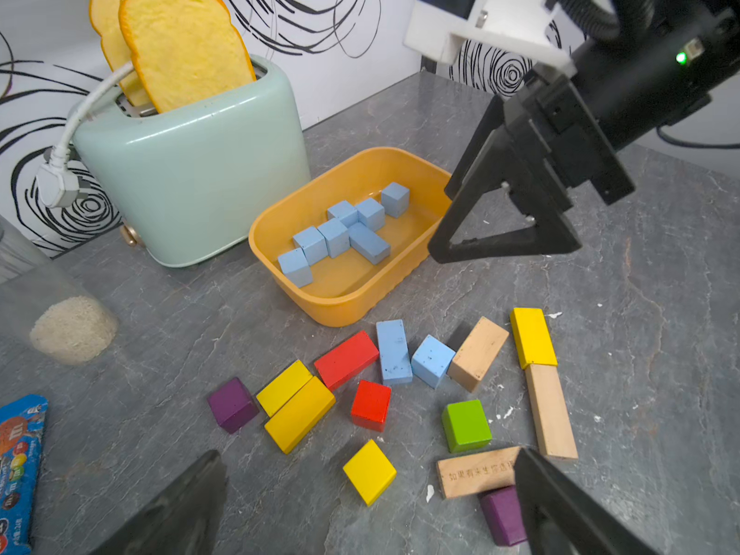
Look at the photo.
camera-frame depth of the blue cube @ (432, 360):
11.3 in
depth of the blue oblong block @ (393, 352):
12.1 in
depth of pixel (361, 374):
12.2 in
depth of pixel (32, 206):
16.3 in
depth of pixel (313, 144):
22.6 in
